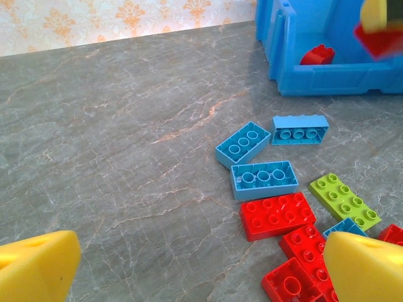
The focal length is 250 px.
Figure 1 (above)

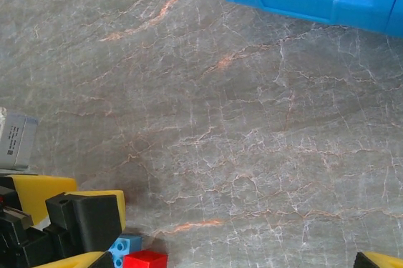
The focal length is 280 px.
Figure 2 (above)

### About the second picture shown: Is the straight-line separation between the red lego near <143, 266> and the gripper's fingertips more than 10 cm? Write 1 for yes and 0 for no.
1

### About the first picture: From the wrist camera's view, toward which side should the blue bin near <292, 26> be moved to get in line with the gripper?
left

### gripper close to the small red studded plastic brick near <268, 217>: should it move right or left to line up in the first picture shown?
right

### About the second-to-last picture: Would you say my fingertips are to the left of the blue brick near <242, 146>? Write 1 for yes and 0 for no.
1

